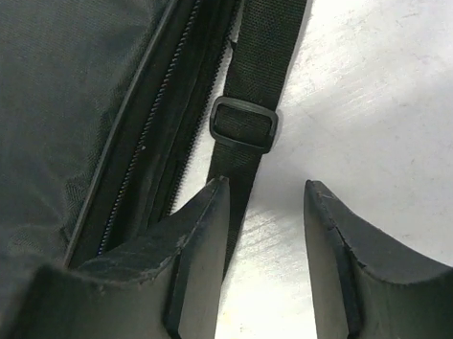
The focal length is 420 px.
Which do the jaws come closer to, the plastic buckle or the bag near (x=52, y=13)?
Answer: plastic buckle
